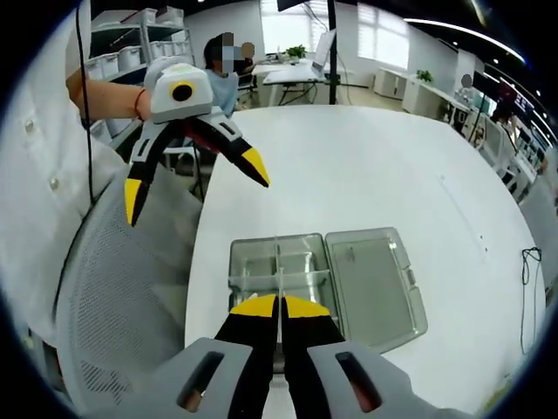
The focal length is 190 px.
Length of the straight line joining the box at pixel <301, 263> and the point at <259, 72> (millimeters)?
Around 2074mm, point to point.
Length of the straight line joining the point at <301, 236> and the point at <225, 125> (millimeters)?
Around 169mm, point to point.
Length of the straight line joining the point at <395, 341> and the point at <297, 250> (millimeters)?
Around 178mm, point to point.
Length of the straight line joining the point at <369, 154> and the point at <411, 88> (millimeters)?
Around 3698mm, point to point.
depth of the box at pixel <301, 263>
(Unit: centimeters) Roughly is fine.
It's about 25cm away.
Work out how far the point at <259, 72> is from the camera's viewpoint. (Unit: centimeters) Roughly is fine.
Somewhere near 155cm.
